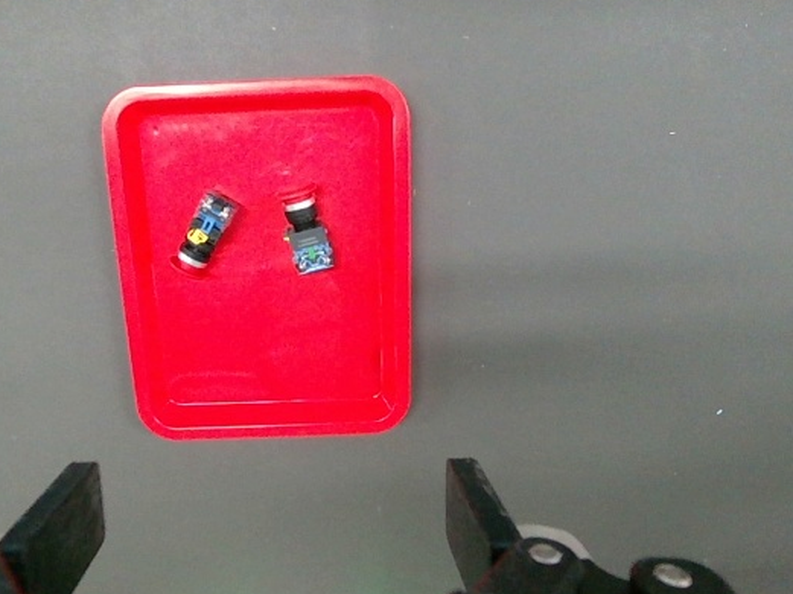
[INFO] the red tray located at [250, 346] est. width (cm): 26.6
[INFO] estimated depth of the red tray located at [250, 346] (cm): 58.2
